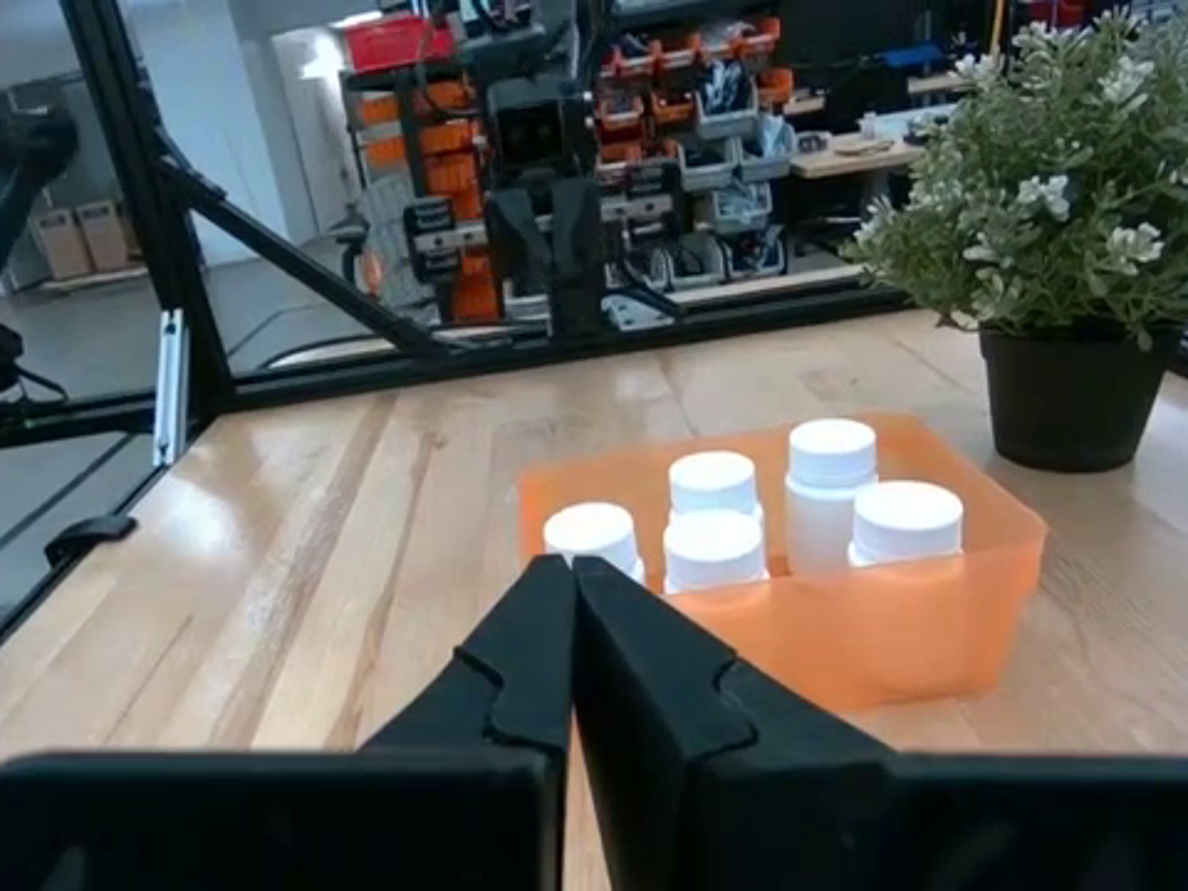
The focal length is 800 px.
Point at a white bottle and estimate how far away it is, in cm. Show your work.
Location: (716, 555)
Edge pixels: (667, 555), (762, 541)
Apparent span = √((762 − 667)² + (555 − 541)²) = 96 px
Real span ≈ 3.4 cm
Depth = focal length × real span ÷ apparent span = 800 × 3.4 ÷ 96 = 28.3 cm
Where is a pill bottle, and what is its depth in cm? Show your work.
Location: (711, 478)
Edge pixels: (671, 487), (756, 487)
Apparent span = 756 − 671 = 85 px
Real span ≈ 3.2 cm
Depth = focal length × real span ÷ apparent span = 800 × 3.2 ÷ 85 = 30.1 cm
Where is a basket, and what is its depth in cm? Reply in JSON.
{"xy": [882, 634], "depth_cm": 27.5}
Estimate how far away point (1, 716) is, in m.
0.389
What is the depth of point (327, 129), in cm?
443.5
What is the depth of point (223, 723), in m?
0.355
